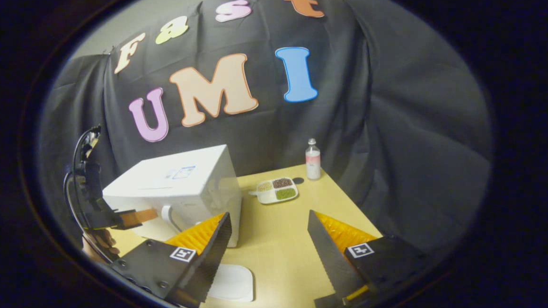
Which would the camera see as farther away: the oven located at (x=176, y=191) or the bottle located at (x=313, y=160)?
The bottle

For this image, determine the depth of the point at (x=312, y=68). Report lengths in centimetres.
57.5 cm

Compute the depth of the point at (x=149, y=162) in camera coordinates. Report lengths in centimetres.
44.3 cm

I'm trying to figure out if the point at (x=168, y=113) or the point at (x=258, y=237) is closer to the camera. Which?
The point at (x=258, y=237)

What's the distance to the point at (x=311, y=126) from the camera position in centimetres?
68.5 cm

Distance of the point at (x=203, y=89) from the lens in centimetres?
55.9 cm

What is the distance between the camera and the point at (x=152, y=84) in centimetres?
50.8 cm

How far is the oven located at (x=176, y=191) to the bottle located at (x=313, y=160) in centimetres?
48.2 cm

